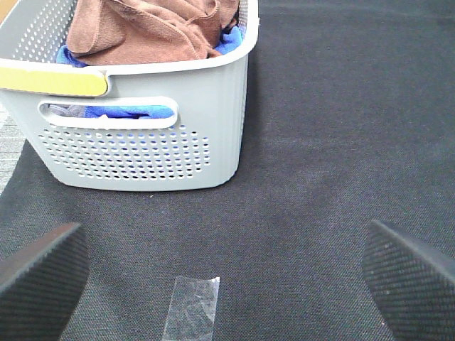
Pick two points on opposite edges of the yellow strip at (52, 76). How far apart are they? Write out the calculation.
True span ≈ 2.5 cm
Endpoints: (51, 94), (54, 64)
Apparent span = √((54 − 51)² + (94 − 64)²) = 30 px
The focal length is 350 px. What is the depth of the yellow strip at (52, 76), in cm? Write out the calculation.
Distance from the camera = focal length × true span / apparent span = 350 × 2.5 / 30 = 29.2 cm
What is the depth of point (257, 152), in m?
0.465
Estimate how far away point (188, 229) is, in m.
0.395
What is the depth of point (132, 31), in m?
0.472
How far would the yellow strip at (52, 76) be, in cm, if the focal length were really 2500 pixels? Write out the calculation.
Distance from the camera = focal length × true span / apparent span = 2500 × 2.5 / 30 = 208.3 cm
